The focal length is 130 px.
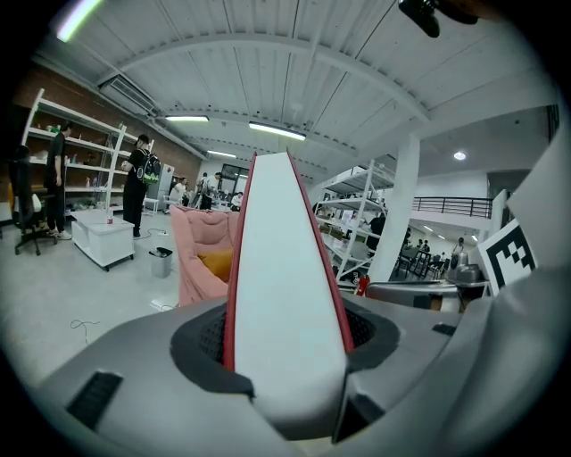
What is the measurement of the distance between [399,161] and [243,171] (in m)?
5.43

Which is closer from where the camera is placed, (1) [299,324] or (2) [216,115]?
(1) [299,324]

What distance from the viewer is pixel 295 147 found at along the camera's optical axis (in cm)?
374.3

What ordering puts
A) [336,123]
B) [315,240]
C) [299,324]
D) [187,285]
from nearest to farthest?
[299,324]
[315,240]
[187,285]
[336,123]

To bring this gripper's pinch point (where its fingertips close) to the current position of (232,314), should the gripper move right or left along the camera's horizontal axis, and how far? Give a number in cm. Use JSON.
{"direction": "left", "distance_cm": 3.8}

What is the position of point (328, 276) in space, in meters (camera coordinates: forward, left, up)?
(0.072, -0.024, -0.027)

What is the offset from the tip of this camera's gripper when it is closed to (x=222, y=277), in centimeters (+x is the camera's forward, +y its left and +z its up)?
(65.7, 40.2, -25.3)

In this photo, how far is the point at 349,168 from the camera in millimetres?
3867

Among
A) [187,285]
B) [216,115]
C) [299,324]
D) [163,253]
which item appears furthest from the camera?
[216,115]

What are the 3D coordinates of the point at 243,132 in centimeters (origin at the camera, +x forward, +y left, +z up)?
(339.5, 126.4, 282.8)

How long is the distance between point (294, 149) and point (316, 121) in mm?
1665

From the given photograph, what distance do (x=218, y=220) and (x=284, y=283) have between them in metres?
1.00

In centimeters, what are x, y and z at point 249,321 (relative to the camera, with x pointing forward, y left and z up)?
(6.4, 2.0, -5.2)

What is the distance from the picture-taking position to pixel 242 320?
64 millimetres

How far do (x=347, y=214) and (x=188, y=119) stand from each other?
23.322 ft

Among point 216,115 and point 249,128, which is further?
point 249,128

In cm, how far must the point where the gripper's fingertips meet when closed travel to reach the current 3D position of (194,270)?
63.3

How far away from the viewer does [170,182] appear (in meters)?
3.62

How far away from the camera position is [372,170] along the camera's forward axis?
1.57 meters

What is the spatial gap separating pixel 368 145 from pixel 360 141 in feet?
0.69

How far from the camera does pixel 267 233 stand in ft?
0.32

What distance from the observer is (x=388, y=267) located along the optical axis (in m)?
1.57

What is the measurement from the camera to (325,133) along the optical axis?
8.536 feet

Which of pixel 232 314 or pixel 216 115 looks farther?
pixel 216 115

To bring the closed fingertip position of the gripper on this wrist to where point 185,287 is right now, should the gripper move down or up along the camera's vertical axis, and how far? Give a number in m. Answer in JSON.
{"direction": "down", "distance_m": 0.272}

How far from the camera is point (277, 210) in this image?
105 millimetres

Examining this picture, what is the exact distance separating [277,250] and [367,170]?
2.08 metres
